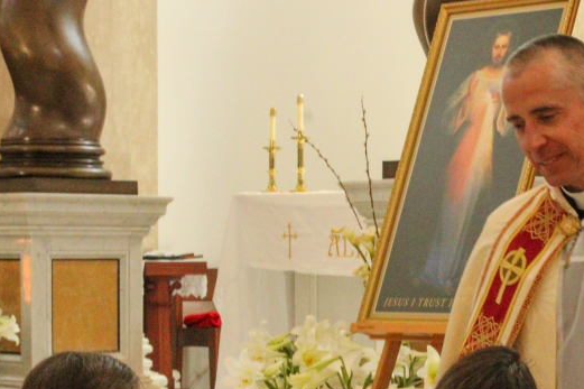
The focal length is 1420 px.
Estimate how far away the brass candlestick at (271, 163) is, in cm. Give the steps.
Edge pixels: (272, 140), (269, 192)
Physical span ≈ 34.1 cm
Apparent span = sqrt((272 - 269)^2 + (192 - 140)^2) = 52 px
Depth = focal length * physical span / apparent span = 1420 * 34.1 / 52 = 931.2 cm
